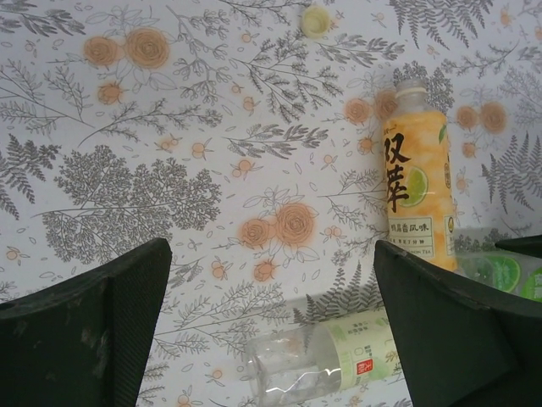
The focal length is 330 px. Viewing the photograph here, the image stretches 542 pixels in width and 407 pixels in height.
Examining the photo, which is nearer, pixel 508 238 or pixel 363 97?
pixel 363 97

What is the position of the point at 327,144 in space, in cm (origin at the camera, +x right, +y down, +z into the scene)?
(6.3, -6.3, 35.3)

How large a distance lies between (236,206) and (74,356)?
25.2 cm

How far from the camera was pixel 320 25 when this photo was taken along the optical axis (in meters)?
0.354

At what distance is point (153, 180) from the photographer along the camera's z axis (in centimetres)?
30.9

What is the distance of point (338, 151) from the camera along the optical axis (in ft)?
1.167

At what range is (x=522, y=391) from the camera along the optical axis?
6.4 centimetres

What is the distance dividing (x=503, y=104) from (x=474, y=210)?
0.142 m

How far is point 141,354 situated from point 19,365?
0.060 meters

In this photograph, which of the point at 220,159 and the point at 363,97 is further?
the point at 363,97

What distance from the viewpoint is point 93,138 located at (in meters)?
0.297

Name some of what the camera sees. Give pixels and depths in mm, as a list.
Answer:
- pale-labelled bottle (330, 360): 290 mm
- pale cap (316, 18): 352 mm
- yellow-orange bottle (415, 181): 315 mm

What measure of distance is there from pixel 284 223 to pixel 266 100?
4.98 inches

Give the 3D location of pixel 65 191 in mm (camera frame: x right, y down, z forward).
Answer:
(-179, -11, 291)

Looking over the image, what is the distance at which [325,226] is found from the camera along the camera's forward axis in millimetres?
349

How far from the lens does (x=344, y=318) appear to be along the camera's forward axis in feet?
1.056

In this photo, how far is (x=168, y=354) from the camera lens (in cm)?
30.7
